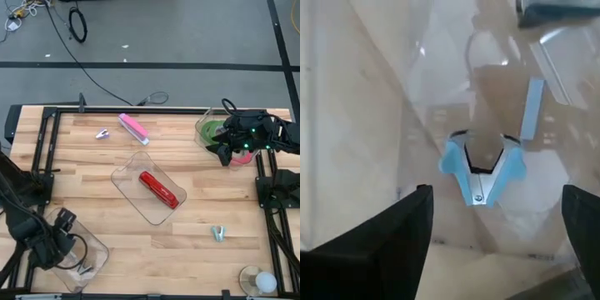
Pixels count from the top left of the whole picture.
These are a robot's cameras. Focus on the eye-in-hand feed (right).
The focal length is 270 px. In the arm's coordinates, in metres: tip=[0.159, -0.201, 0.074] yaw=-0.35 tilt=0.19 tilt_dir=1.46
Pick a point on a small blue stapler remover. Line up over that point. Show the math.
Small blue stapler remover: pixel (480, 172)
Where the gripper would land: (496, 167)
Gap right in the picture ~ -0.010 m
Gap up in the picture ~ -0.005 m
Picture right, in the arm's axes = (cos(yaw), sin(yaw)) = (cos(-0.35), sin(-0.35)) = (0.939, -0.343)
Picture up, in the arm's axes = (-sin(yaw), cos(yaw)) = (0.343, 0.939)
Move = gap right * picture right + gap up * picture up = -0.010 * (0.939, -0.343) + (-0.005) * (0.343, 0.939) = (-0.011, -0.001) m
Target = tip + move = (0.159, -0.201) + (-0.011, -0.001) = (0.148, -0.202) m
Length of the move = sqrt((-0.011)**2 + (-0.001)**2) = 0.011 m
Lined up already (within 0.02 m)? 0.011 < 0.02, so yes
